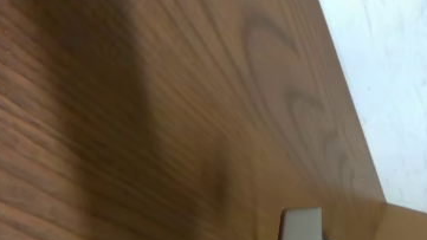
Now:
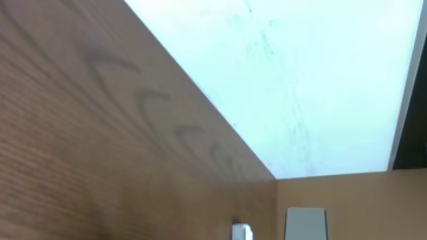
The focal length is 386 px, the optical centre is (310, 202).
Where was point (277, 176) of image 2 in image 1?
[388, 199]
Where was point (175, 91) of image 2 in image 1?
[305, 42]
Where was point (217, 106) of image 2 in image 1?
[351, 88]
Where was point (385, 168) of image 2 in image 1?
out of view
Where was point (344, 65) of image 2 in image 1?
out of view
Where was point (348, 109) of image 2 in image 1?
out of view
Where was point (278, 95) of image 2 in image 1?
out of view
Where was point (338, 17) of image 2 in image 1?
out of view
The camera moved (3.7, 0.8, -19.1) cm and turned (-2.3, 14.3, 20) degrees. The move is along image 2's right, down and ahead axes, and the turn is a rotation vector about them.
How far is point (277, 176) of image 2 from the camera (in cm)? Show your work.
Same point in image 1: (388, 199)
Lens distortion: small
Without the rotation = (388, 199) rotated by (2.3, -14.3, -20) degrees = (284, 174)
Parallax in x = 284 - 277 = 7 px, too small to triangulate
Depth by eye ≈ 124.0 cm
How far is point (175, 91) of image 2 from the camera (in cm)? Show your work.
Same point in image 1: (305, 42)
Lens distortion: small
Without the rotation = (305, 42) rotated by (2.3, -14.3, -20) degrees = (145, 44)
Parallax in y = 44 - 91 = -47 px
Pixels from centre = 44 - 202 = -158 px
Depth = (focal length * move down - pixels from centre * move ahead) / parallax = (386 * 0.8 - (-158) * (-19.1)) / (-47) = (308.8 - 3017.8) / (-47) = -2709 / (-47) = 57.6 cm
